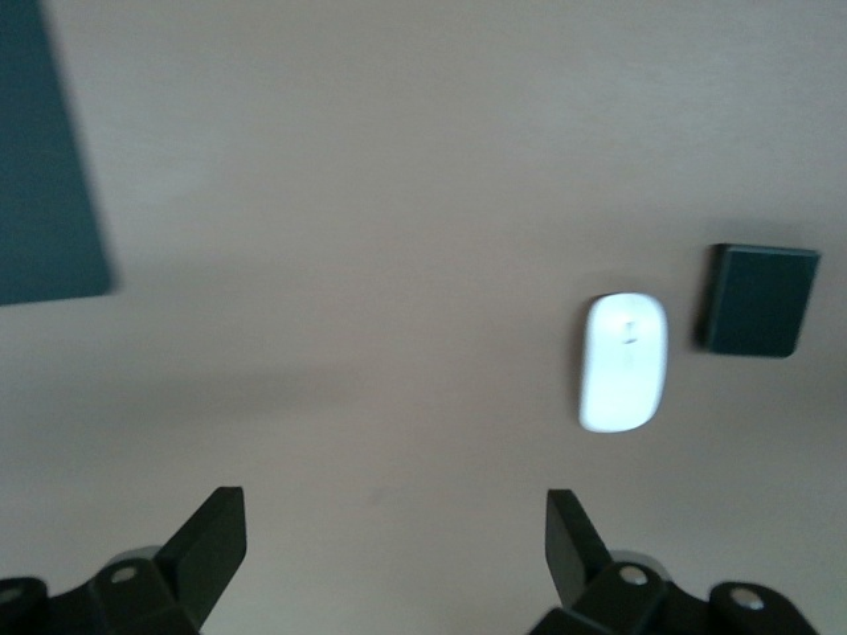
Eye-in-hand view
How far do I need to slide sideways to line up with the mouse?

Right by 158 millimeters

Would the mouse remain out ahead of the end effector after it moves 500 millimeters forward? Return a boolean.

False

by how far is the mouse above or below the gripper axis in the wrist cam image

Up by 12 millimeters

